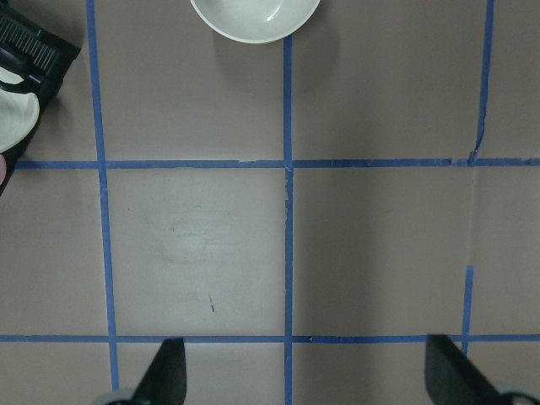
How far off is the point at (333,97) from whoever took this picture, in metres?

0.487 m

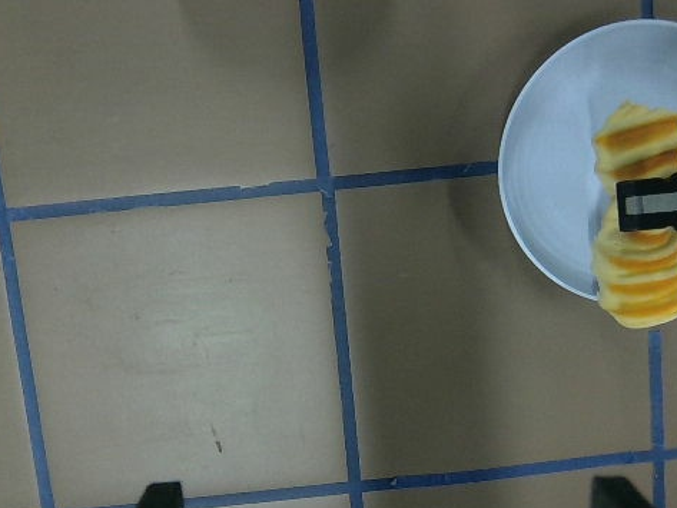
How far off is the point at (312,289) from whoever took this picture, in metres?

0.501 m

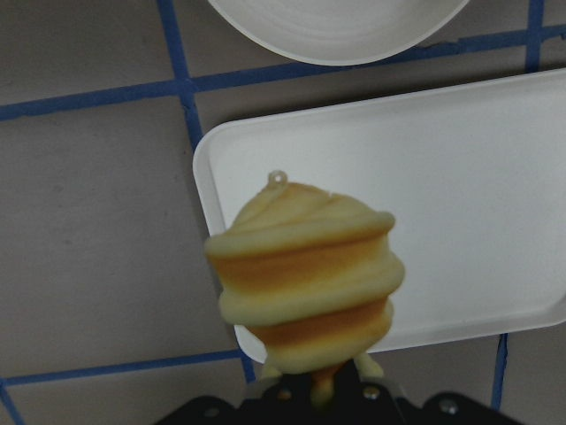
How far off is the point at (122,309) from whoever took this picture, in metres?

0.357 m

